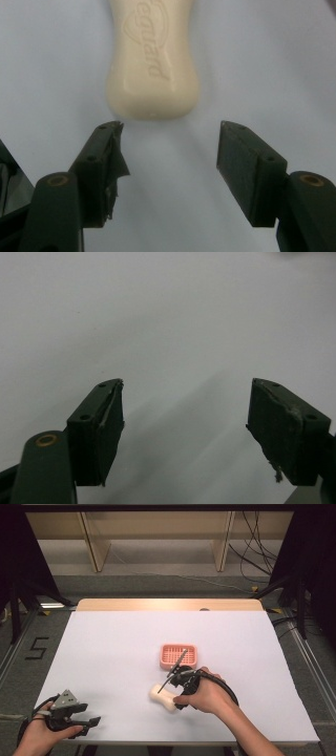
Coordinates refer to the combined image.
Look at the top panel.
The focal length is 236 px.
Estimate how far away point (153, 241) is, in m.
0.16
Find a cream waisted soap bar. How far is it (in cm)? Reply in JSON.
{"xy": [153, 58], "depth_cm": 12.0}
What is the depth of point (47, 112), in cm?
15.5
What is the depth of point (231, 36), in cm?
14.0
